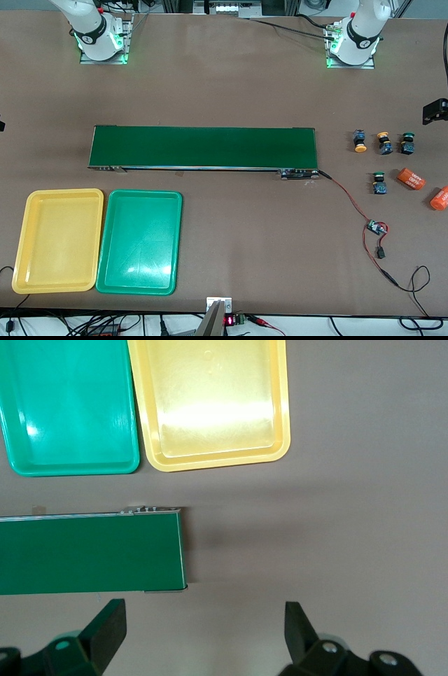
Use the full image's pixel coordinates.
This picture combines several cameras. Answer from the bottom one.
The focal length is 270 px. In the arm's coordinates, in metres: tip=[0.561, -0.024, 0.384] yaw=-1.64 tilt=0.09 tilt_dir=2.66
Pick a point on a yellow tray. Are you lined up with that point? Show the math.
Yellow tray: pixel (209, 403)
Spot straight below the gripper: (225, 501)
Error right in the image ≈ -0.027 m
Error up in the image ≈ 0.184 m
Image right, in the arm's axes = (cos(yaw), sin(yaw)) = (cos(-1.64), sin(-1.64)) = (-0.069, -0.998)
Image up, in the arm's axes = (-sin(yaw), cos(yaw)) = (0.998, -0.069)
Move = error right * image right + error up * image up = -0.027 * (-0.069, -0.998) + 0.184 * (0.998, -0.069) = (0.185, 0.014) m
Goal = tip + move = (0.561, -0.024) + (0.185, 0.014) = (0.746, -0.010) m
Distance to move = sqrt(0.185^2 + 0.014^2) = 0.186 m
Lined up (within 0.02 m)? 0.186 >= 0.02, so no
